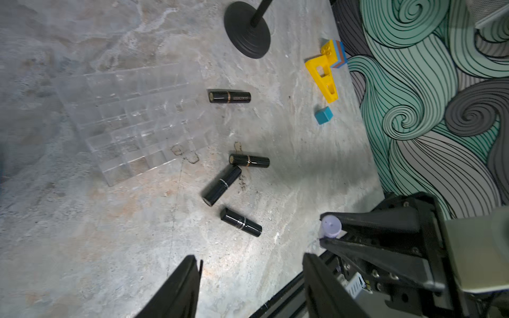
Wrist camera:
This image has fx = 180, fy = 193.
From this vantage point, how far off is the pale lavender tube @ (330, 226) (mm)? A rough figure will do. 189 millimeters
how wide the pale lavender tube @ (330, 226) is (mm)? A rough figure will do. 21 millimeters
